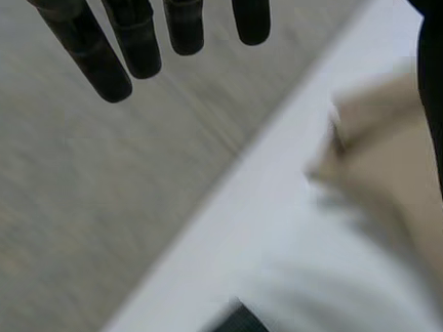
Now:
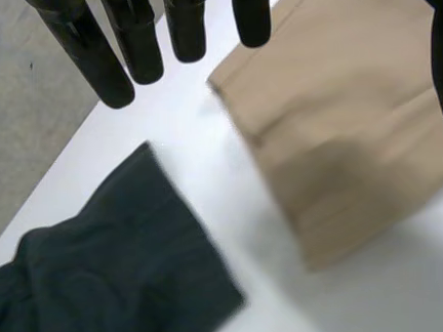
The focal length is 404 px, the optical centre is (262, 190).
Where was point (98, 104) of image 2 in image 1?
[161, 256]
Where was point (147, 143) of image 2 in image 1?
[239, 300]
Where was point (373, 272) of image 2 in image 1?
out of view
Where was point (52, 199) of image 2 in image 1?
out of view
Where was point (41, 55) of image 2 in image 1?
[108, 206]
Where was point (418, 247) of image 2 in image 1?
out of view
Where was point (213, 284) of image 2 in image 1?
out of view
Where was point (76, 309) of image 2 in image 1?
out of view
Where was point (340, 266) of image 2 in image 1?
out of view
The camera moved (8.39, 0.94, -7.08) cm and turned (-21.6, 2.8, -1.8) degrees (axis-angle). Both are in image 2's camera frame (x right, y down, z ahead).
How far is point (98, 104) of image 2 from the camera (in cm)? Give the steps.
In image 1: (161, 256)
Lens distortion: small
Without the rotation = (161, 256) rotated by (21.6, -2.8, 1.8) degrees = (139, 98)
Disparity in x = 139 − 98 = 41 px
Pixels from centre = 139 − 262 = -123 px
Depth = (focal length × move right − pixels from centre × move ahead) / disparity = (404 × 8.39 − (-123) × (-7.08)) / 41 = (3389.56 − 870.84) / 41 = 2518.72 / 41 = 61.4 cm
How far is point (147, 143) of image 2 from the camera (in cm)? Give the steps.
In image 1: (239, 300)
Lens distortion: small
Without the rotation = (239, 300) rotated by (21.6, -2.8, 1.8) degrees = (219, 144)
Disparity in x = 219 − 147 = 72 px
Pixels from centre = 219 − 262 = -43 px
Depth = (focal length × move right − pixels from centre × move ahead) / disparity = (404 × 8.39 − (-43) × (-7.08)) / 72 = (3389.56 − 304.44) / 72 = 3085.12 / 72 = 42.8 cm
